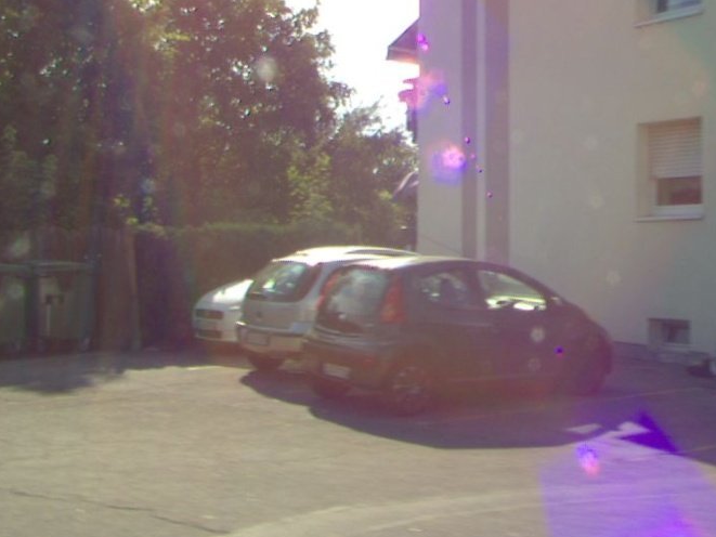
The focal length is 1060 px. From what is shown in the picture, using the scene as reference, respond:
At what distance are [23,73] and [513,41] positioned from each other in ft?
41.7

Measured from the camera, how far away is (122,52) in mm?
23833

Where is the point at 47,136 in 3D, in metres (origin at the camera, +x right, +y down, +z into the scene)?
(-6.49, -2.71, 23.62)

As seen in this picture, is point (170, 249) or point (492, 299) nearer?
point (492, 299)

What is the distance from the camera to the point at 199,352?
16.1 m

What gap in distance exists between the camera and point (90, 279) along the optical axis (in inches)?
646

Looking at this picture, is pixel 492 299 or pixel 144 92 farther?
pixel 144 92

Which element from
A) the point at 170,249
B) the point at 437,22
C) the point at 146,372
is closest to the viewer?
the point at 146,372

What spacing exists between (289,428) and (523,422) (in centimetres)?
222

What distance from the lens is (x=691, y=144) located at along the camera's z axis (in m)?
14.2

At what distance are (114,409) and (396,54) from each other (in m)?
11.8

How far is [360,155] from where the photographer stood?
30.5m

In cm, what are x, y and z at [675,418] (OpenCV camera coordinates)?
(318, 145, 1039)

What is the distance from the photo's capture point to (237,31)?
28.7 metres

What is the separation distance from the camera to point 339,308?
11.1 metres

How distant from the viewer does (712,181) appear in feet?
44.7

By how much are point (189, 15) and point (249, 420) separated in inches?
868

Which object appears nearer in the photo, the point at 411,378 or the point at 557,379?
the point at 411,378

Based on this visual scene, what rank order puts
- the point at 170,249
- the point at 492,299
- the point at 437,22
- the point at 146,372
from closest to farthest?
1. the point at 492,299
2. the point at 146,372
3. the point at 170,249
4. the point at 437,22

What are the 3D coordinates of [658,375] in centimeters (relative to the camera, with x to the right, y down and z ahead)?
(398, 136, 1374)

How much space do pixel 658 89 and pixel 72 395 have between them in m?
8.46

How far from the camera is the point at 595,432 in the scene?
967 cm

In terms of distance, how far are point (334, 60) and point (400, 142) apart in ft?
11.4
